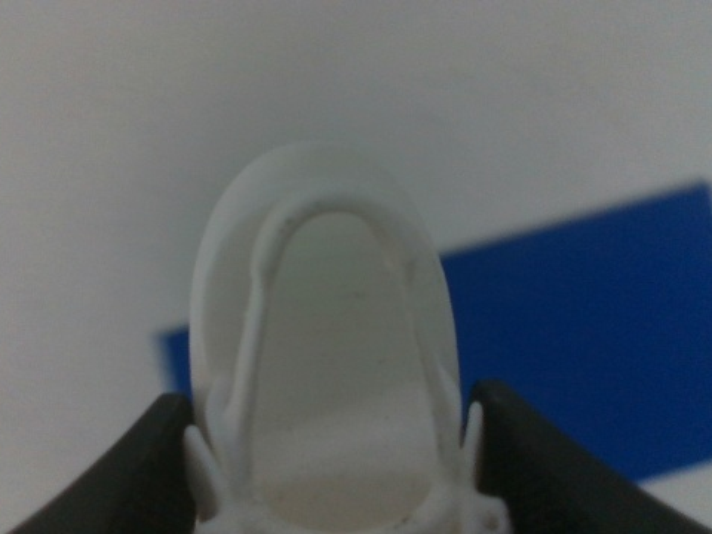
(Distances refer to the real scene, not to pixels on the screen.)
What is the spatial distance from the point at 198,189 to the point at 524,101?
0.12m

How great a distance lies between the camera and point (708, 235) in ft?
0.76

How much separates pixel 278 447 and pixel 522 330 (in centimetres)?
12.2

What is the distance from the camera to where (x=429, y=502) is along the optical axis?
0.14 metres

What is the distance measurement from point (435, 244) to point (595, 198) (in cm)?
5.5

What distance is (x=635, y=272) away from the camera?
0.762 feet

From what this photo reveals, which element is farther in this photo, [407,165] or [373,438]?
[407,165]

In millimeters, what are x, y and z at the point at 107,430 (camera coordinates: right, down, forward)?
(-84, 56, 224)

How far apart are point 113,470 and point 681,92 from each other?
219 millimetres

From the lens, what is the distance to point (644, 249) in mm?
232

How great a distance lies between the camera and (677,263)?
0.23 meters

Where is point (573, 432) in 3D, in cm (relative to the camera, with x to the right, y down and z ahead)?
(7.4, 5.6, 23.3)

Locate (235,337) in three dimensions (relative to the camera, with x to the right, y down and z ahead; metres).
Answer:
(-0.028, 0.017, 0.157)

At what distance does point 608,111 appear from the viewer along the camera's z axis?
0.23 metres

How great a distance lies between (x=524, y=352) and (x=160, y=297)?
0.412 feet

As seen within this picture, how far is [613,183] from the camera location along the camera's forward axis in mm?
231

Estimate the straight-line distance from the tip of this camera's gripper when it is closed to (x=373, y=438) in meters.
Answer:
0.02

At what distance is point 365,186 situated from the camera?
0.23 m

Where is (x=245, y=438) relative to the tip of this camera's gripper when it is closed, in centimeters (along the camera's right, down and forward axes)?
(-1.9, 0.6, 1.7)

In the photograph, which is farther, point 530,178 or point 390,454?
point 530,178

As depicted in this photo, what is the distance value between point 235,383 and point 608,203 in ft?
0.49

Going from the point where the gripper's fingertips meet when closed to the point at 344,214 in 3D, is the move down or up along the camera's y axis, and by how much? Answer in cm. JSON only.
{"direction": "up", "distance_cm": 4.7}

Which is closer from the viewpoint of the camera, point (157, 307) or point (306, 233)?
point (306, 233)

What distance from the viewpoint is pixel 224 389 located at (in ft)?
0.48

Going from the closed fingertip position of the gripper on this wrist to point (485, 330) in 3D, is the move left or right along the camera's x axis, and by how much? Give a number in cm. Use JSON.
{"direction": "right", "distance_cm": 4.8}
